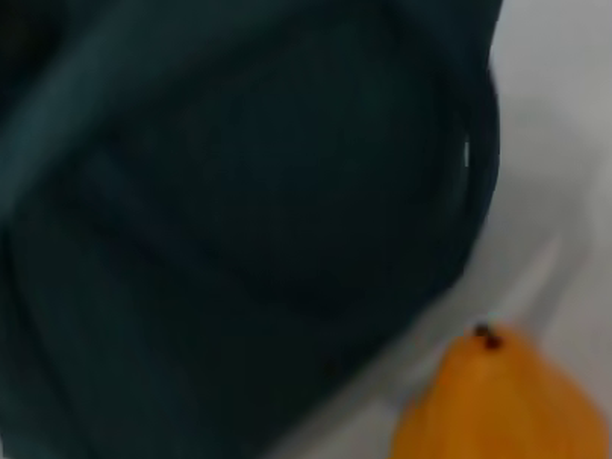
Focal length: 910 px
I need to know if the spot at (352,200) is closer than 400 millimetres to the camera. True or false? True.
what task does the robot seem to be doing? Probably putting the orange-yellow fruit-like item into the dark fabric bag, or taking it out.
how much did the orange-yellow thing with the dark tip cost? can't tell from the photo
Quick one: depth of the bag at (212,171)? Use a full sentence. The bag at (212,171) appears at a camera distance of 278 millimetres.
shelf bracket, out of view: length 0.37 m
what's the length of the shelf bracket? 0.37 m
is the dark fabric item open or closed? looks open
distance from camera to the spot at (468,396)? Use a full sentence. In camera coordinates, the spot at (468,396) has a depth of 281 millimetres.
